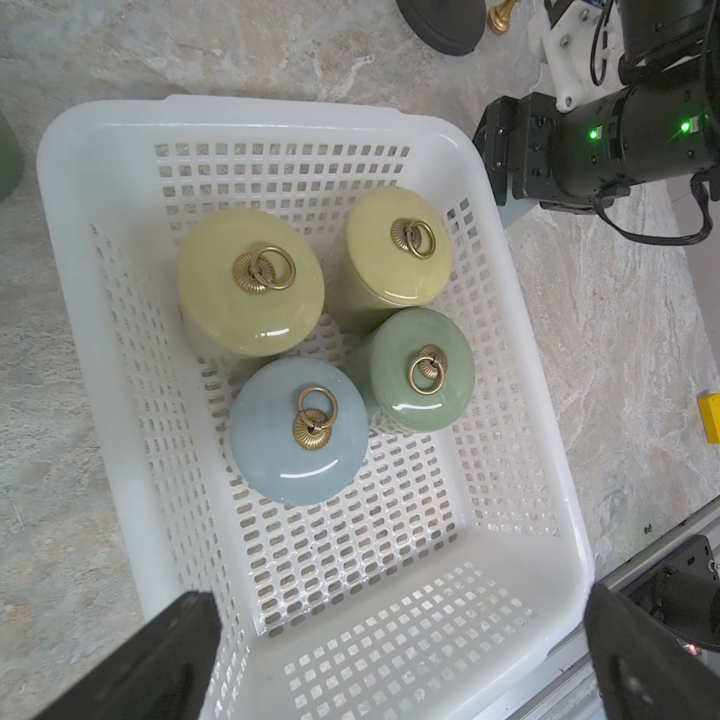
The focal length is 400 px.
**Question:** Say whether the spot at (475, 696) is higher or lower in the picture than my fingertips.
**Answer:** The spot at (475, 696) is lower in the picture.

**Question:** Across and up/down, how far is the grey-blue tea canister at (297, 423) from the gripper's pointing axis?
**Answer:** The sideways and vertical offset from the gripper's axis to the grey-blue tea canister at (297, 423) is 5.9 centimetres to the left and 3.3 centimetres down.

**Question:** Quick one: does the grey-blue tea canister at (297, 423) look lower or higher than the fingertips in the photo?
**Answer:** The grey-blue tea canister at (297, 423) is higher in the photo.

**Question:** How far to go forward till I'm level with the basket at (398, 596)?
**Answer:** Approximately 13.9 centimetres.

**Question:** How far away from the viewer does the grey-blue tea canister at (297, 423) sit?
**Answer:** The grey-blue tea canister at (297, 423) sits about 21.7 centimetres away.

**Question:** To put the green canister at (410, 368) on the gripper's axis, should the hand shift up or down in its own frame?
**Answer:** In the gripper frame, the vertical direction toward the green canister at (410, 368) is down.

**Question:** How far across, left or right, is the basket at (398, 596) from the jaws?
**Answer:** 0.7 centimetres to the left, approximately.

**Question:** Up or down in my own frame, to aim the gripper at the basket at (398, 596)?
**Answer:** In the gripper's own frame, pointing straight at the basket at (398, 596) requires the gripper to move down.

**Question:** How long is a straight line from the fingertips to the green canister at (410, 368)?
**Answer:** About 17.0 centimetres.

